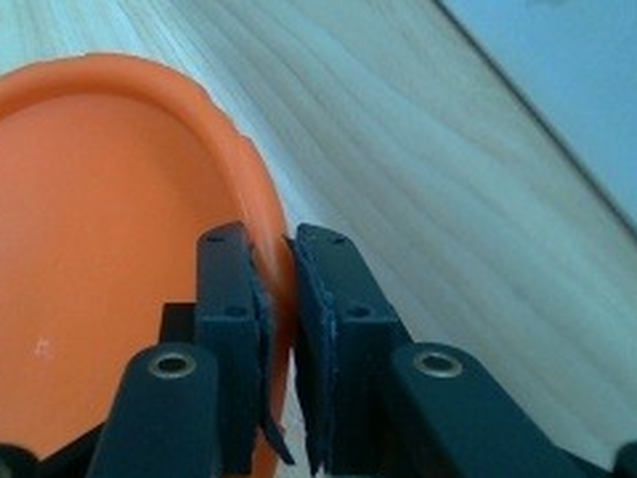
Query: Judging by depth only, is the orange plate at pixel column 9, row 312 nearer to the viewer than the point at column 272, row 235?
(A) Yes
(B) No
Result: (B) No
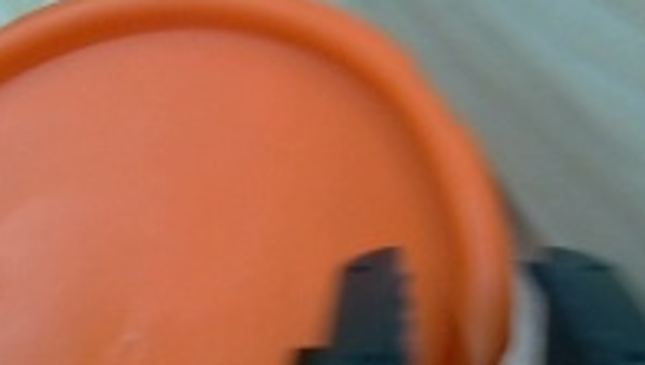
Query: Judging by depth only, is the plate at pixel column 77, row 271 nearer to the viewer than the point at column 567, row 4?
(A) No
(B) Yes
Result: (B) Yes
